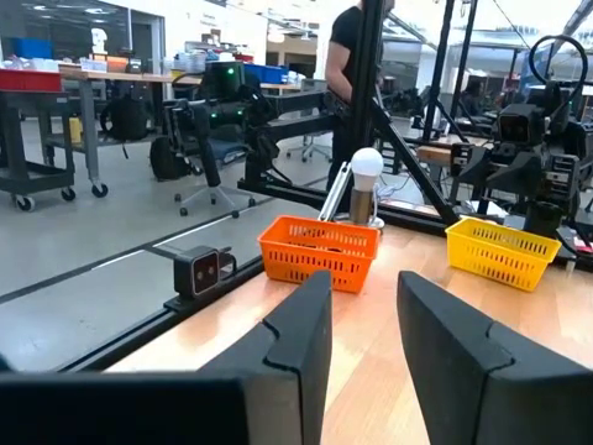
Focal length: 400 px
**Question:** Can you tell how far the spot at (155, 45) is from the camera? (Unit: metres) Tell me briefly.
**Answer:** About 4.62 m.

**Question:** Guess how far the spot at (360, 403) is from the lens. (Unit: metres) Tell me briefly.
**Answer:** The spot at (360, 403) sits about 0.33 m away.

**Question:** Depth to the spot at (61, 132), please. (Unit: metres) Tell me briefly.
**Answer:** Somewhere near 3.50 m.

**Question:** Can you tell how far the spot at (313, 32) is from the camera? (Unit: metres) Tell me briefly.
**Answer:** 4.77 m.

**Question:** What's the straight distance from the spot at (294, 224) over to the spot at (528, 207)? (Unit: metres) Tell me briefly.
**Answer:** About 0.42 m, straight-line.

